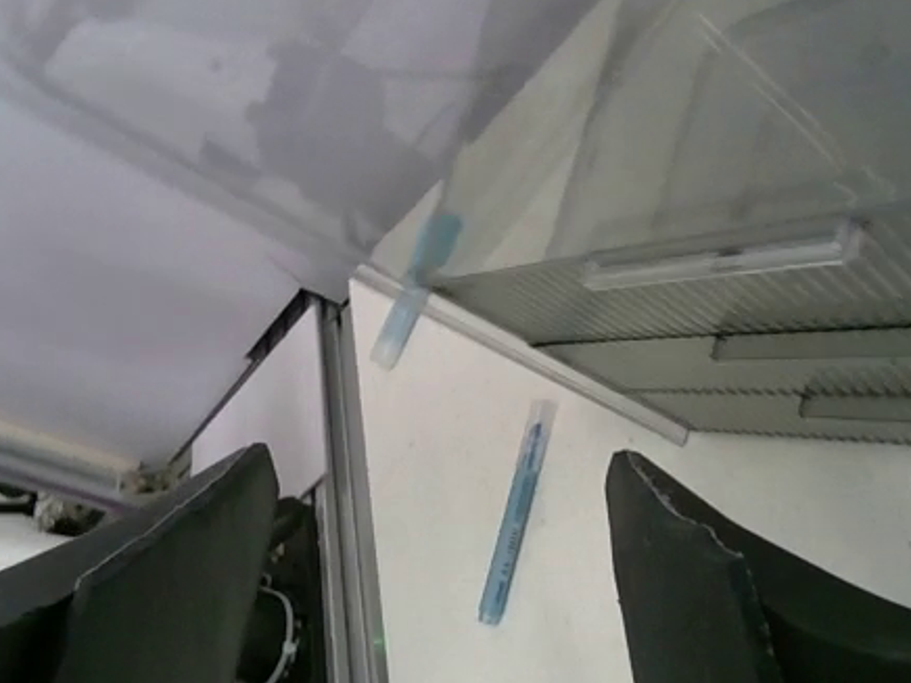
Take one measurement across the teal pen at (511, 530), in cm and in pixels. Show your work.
Actual size ~ 12.0 cm
Opposite edges: (488, 622), (545, 402)
Size in pixels = sqrt((545 - 488)**2 + (622 - 402)**2) = 227 px
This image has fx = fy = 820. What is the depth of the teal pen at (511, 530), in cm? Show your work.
Depth = focal length * actual size / size in pixels = 820 * 12.0 / 227 = 43.3 cm
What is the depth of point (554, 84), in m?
0.56
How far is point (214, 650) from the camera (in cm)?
11.6
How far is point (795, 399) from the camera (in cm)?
27.0
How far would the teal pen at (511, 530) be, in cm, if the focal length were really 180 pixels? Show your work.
Depth = focal length * actual size / size in pixels = 180 * 12.0 / 227 = 9.5 cm
